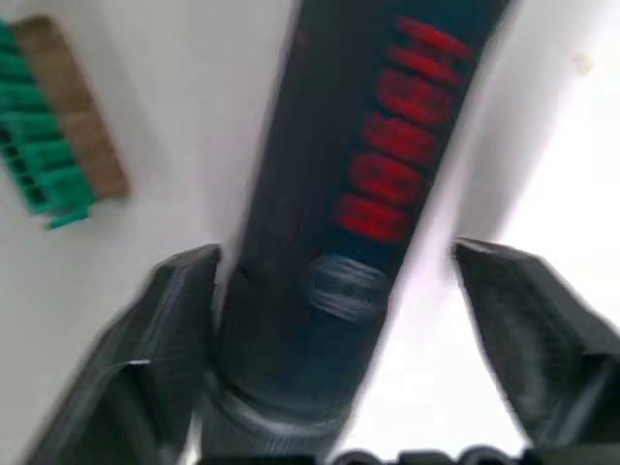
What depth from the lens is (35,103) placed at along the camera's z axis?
0.299 feet

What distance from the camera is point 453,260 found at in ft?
0.332

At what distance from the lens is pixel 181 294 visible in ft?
0.242

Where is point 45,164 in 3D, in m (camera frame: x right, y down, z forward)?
(-0.065, -0.016, 0.092)

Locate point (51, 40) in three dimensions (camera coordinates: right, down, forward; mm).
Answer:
(-62, -45, 90)

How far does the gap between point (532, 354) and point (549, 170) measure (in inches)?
2.01

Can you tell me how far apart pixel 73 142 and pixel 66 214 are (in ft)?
0.062

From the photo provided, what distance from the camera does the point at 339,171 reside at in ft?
0.242

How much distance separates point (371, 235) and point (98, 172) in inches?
2.88

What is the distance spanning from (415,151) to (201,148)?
0.181 ft

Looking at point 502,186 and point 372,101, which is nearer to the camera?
point 372,101

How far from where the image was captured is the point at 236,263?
8.9 cm

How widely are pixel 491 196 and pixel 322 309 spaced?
56 millimetres

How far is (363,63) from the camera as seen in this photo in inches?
2.63

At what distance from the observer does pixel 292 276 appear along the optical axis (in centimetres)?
7.6

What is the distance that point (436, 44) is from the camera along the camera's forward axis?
66mm

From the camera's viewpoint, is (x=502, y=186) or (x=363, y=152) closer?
(x=363, y=152)

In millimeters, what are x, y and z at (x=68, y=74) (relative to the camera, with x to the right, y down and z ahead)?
(-60, -38, 92)

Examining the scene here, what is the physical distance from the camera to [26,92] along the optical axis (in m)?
0.089

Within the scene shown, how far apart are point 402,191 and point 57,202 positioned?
83mm
